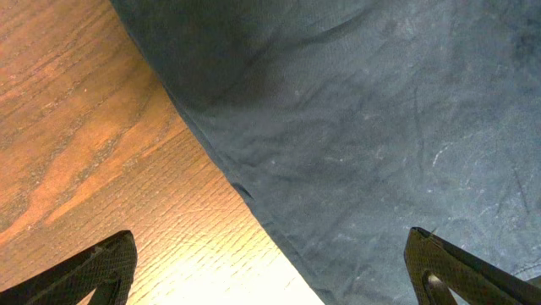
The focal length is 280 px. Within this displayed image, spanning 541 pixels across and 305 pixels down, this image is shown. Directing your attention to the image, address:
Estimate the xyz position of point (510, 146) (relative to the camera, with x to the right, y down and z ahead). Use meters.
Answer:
(0.201, -0.004, 0.226)

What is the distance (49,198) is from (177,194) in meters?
0.084

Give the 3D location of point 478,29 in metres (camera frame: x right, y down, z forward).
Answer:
(0.170, -0.098, 0.219)

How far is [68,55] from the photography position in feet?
0.606

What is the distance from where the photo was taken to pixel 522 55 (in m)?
0.224

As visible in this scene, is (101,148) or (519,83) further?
(519,83)

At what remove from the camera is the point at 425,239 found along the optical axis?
8.5 cm

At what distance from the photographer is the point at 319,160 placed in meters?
0.208

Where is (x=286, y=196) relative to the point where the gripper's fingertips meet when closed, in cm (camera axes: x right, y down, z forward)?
(1.4, -0.1, 11.2)

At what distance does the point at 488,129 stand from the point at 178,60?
250 mm

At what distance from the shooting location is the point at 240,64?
7.77 inches

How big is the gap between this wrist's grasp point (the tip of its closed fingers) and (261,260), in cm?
12.3

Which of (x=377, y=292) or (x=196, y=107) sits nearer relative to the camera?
(x=196, y=107)

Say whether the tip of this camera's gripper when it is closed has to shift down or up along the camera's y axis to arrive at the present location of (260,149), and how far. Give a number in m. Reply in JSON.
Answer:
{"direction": "up", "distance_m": 0.036}

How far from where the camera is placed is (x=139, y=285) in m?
0.194

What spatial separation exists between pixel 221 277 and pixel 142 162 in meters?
0.102

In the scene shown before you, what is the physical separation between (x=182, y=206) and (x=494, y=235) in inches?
10.20

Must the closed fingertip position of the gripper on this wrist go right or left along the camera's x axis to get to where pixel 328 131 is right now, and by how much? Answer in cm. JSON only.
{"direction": "right", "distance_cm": 4.6}

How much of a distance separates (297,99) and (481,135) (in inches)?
6.13

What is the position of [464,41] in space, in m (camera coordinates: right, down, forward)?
(0.158, -0.088, 0.218)

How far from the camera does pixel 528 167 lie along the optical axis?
0.750 feet

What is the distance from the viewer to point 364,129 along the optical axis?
0.211m

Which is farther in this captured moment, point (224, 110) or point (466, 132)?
point (466, 132)

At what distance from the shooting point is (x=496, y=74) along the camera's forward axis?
0.727ft

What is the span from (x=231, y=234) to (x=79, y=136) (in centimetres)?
12.6
